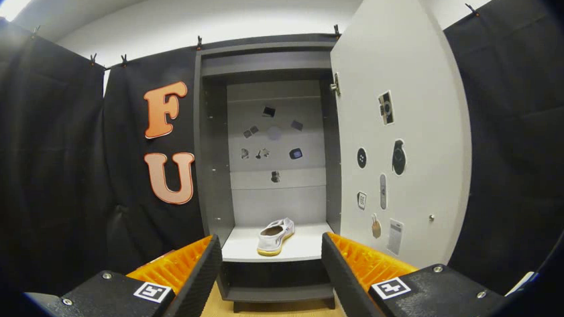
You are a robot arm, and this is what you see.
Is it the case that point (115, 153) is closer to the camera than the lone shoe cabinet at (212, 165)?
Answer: no
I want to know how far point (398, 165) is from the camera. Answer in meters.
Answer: ~0.263 m
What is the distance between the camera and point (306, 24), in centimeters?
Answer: ~100.3 cm
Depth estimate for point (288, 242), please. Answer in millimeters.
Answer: ~628 mm
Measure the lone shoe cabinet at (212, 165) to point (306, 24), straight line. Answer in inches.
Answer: ~40.5 in
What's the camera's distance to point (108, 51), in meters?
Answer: ~0.958 m
